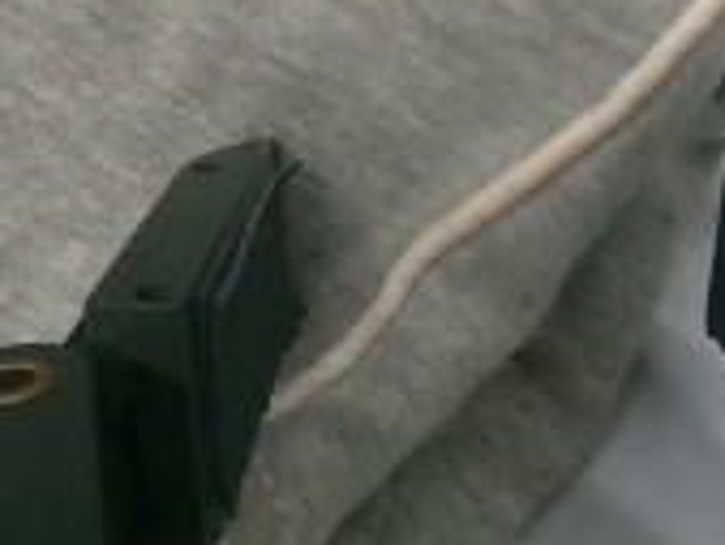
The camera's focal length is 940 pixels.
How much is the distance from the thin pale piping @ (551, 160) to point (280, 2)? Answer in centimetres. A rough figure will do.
3cm.

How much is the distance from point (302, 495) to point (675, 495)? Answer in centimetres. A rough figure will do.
5cm.

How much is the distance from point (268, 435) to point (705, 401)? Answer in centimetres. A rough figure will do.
5cm.

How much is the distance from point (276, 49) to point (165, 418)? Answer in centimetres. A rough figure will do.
4cm.

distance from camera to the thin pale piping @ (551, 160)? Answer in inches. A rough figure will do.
3in.

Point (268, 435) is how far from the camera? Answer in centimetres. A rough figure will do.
9cm.

